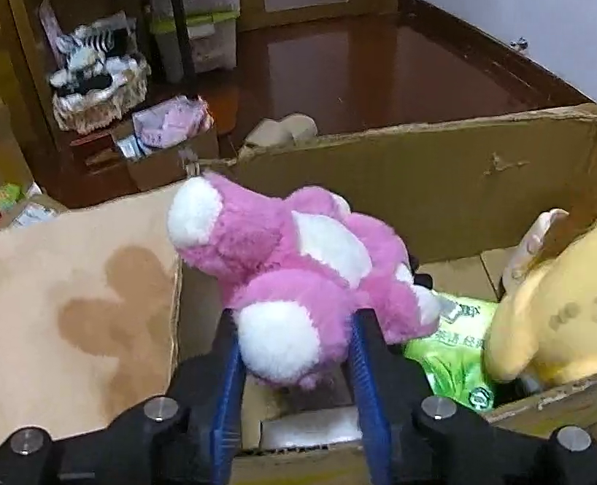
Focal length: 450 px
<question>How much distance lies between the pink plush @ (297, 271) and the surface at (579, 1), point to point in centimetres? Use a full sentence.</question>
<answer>The Euclidean distance from the pink plush @ (297, 271) to the surface at (579, 1) measures 146.5 cm.</answer>
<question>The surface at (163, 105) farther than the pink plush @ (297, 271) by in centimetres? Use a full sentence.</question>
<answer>From the viewpoint, the surface at (163, 105) is farther than the pink plush @ (297, 271) by approximately 98.7 cm.</answer>
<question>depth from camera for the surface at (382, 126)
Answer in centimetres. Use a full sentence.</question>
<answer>The picture puts the surface at (382, 126) at a depth of 127.5 cm.</answer>
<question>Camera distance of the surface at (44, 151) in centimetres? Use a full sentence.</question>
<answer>The range from the camera to the surface at (44, 151) is 117.9 cm.</answer>
